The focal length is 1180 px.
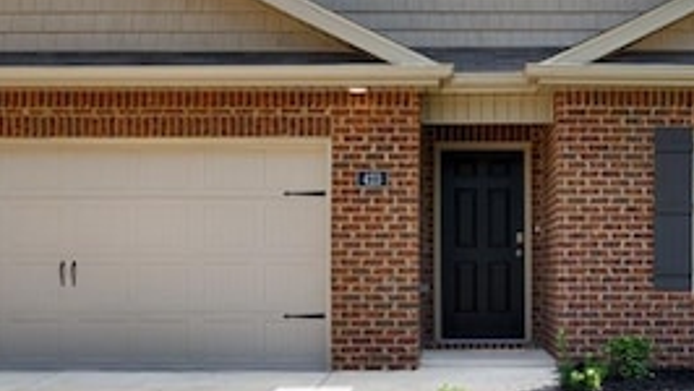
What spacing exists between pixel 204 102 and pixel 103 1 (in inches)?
62.1

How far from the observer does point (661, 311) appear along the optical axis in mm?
11164

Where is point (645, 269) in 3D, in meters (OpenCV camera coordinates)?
(2.81, 0.70, 11.17)

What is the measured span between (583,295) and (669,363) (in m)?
1.03

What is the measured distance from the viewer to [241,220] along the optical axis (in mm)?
11510

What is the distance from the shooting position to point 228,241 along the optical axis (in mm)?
11533

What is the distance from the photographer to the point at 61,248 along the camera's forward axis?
38.1 feet

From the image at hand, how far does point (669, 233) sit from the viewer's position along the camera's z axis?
1108 cm

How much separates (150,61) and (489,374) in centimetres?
437

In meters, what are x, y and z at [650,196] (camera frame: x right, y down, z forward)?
(2.86, 0.01, 11.15)

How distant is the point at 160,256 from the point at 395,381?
2.66 m

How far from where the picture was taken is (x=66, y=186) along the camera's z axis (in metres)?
11.6

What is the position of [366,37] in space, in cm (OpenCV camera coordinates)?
(18, -149, 1110)

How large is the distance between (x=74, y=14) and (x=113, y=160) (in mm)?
1543

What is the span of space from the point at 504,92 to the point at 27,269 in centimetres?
499

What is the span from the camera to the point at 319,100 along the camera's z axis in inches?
443

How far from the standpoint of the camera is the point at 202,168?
37.8 ft

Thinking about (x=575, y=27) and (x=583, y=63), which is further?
(x=575, y=27)

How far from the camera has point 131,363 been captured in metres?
11.6

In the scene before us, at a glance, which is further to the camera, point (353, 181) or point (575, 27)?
point (575, 27)
